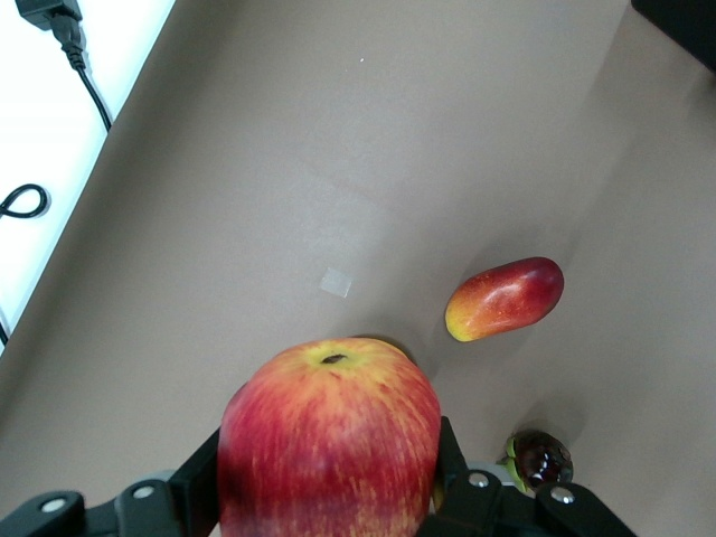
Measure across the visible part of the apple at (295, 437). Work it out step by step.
Real span ≈ 6.4 cm
Edge pixels: (219, 437), (437, 437)
Span in pixels = 437 - 219 = 218 px
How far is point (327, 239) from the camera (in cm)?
45.7
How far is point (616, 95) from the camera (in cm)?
44.0
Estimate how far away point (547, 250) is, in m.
0.454
